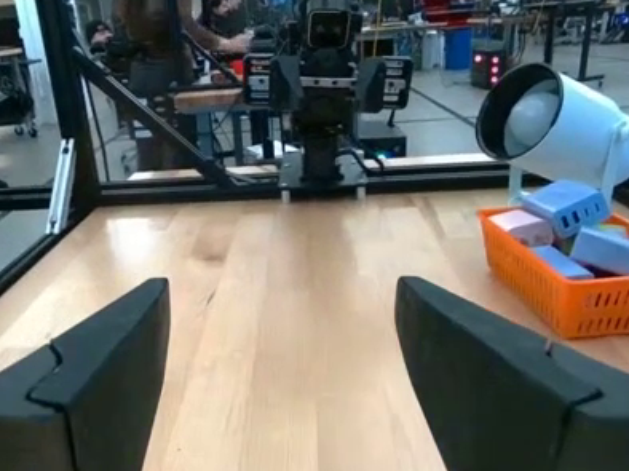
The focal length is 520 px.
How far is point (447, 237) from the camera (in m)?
0.587
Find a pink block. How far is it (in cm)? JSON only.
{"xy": [527, 229], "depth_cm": 45.1}
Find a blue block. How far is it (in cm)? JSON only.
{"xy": [567, 201], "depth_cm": 44.6}
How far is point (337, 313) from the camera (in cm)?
45.9
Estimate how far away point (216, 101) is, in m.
1.947
